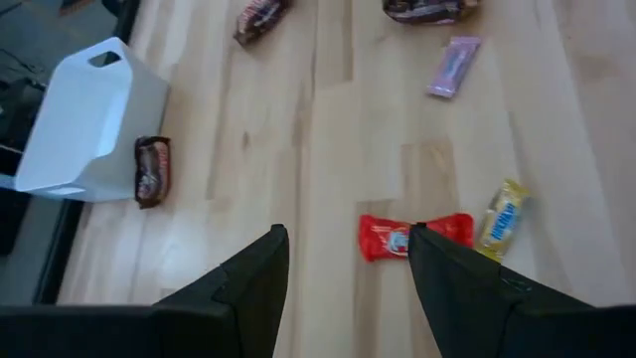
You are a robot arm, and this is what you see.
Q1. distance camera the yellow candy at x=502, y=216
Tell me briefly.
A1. It's 224 mm away.

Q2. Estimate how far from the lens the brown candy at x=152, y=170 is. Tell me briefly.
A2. Looks like 379 mm.

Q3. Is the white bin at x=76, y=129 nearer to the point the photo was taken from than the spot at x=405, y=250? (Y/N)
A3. N

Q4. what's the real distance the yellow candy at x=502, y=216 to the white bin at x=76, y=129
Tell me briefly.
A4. Roughly 535 mm in a straight line.

